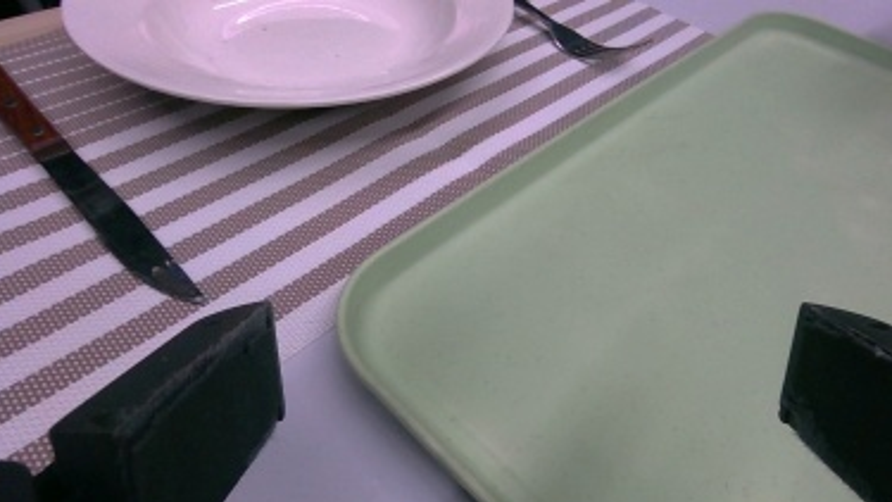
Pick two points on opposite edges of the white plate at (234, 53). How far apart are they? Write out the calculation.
True size ≈ 16.3 cm
Opposite edges: (86, 53), (486, 53)
Size in pixels = 486 - 86 = 400 px
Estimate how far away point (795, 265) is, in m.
0.21
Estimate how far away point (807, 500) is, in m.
0.15
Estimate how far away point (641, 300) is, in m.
0.19
